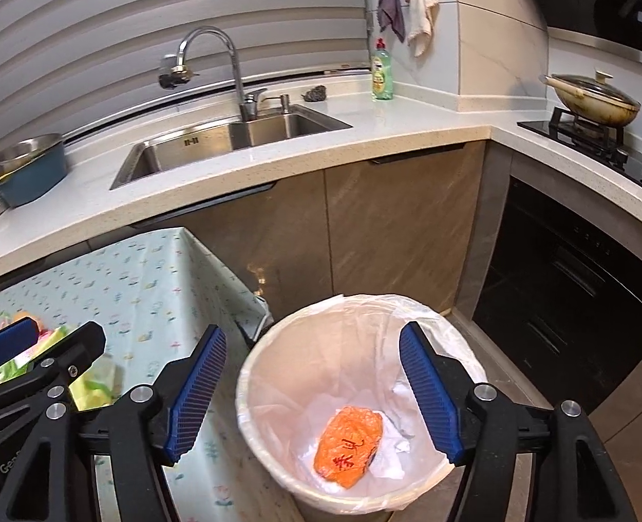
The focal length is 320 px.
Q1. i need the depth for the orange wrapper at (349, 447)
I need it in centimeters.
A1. 42.8 cm.

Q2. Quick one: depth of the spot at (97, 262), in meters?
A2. 0.469 m.

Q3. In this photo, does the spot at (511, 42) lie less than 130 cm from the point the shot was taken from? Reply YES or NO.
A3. YES.

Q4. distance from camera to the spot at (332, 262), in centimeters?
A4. 78.5 cm.

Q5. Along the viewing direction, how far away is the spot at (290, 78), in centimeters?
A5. 104.7 cm.

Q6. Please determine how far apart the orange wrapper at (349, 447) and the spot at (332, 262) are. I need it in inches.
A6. 17.9 in.

